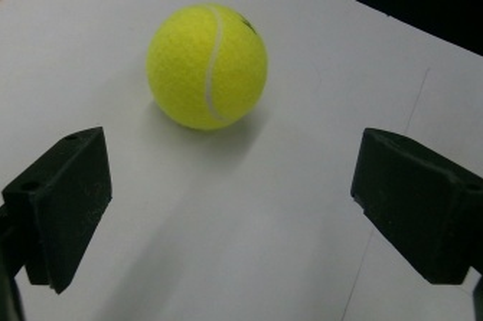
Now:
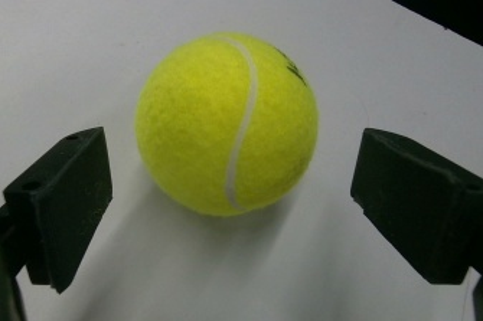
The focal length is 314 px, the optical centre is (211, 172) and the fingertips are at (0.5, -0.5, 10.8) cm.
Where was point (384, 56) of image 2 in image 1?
[335, 36]
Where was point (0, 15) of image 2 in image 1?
[38, 10]
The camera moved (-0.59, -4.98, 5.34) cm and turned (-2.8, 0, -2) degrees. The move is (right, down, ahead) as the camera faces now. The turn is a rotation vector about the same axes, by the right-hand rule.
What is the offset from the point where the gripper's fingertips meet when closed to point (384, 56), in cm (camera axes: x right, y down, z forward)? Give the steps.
In image 1: (335, 36)
Lens distortion: small
Corrected for the turn = (335, 36) rotated by (2.8, 0, 2) degrees = (343, 22)
Disparity in x = 343 - 384 = -41 px
Pixels from centre = 343 - 211 = 132 px
Depth = (focal length * move right - pixels from centre * move ahead) / disparity = (314 * (-0.59) - 132 * 5.34) / (-41) = (-185.26 - 704.88) / (-41) = -890.14 / (-41) = 21.7 cm
Right of the camera = (x - centre x) * depth / focal length = (384 - 211) * 21.7 / 314 = 12.0 cm
Down from the camera = (y - centre y) * depth / focal length = (56 - 172) * 21.7 / 314 = -8.0 cm
From the fingertips = (right, down, depth) - fingertips = (12.0, -8.0, 21.7) - (0.5, -0.5, 10.8) = (11.5, -7.5, 10.9) cm
If I closed now, would that point be between the fingertips? no
